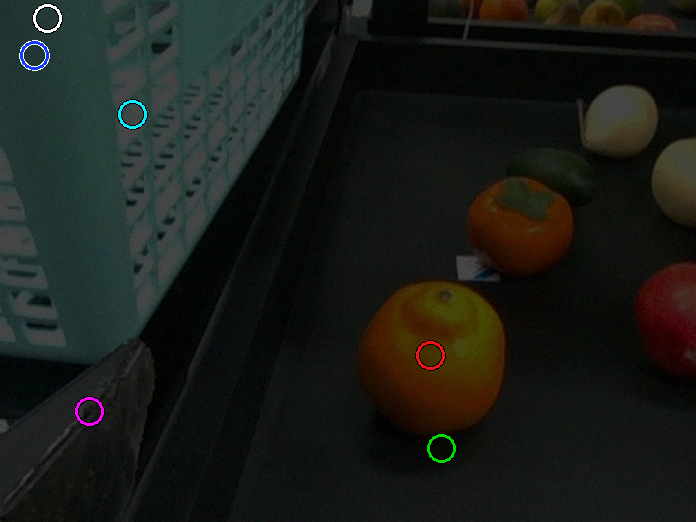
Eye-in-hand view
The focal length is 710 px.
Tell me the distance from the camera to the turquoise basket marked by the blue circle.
19.7cm

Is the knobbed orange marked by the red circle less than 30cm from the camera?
no

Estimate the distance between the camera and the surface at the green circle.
46.1cm

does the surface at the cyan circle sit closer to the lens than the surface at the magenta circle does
no

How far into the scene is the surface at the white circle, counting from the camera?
19.3cm

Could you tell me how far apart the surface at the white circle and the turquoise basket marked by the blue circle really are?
1.1cm

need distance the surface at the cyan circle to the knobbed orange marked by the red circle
24.0cm

